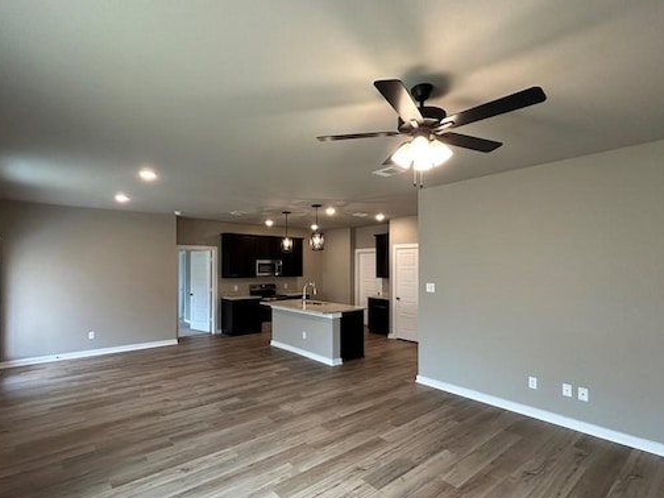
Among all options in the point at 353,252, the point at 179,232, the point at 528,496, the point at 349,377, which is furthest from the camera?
the point at 353,252

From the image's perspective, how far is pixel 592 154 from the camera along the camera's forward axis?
342cm

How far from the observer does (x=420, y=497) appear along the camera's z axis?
7.73 feet

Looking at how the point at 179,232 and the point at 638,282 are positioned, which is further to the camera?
the point at 179,232

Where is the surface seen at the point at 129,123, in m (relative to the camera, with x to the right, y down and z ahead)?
(-1.48, -0.91, 2.64)

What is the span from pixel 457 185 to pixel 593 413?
106 inches

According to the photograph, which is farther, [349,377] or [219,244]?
[219,244]

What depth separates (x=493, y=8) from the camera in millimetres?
1542

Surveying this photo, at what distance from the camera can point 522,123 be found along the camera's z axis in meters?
2.72

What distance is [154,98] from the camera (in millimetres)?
2274

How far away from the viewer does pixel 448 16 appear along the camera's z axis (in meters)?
1.58

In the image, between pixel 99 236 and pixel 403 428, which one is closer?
pixel 403 428

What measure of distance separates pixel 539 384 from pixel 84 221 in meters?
7.06

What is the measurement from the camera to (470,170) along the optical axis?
3943 millimetres

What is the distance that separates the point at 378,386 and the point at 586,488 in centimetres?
240

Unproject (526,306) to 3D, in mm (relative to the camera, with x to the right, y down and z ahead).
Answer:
(2034, 611, 3825)

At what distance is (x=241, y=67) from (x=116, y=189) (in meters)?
3.66

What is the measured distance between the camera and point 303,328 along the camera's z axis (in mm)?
6247

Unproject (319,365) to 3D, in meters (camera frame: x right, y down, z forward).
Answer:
(-0.20, 1.82, 5.54)

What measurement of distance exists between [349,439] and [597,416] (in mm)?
2282

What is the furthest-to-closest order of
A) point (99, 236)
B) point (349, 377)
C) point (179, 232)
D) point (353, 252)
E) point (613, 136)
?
1. point (353, 252)
2. point (179, 232)
3. point (99, 236)
4. point (349, 377)
5. point (613, 136)

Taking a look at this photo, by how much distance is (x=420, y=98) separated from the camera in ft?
7.25

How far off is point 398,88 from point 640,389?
11.0ft
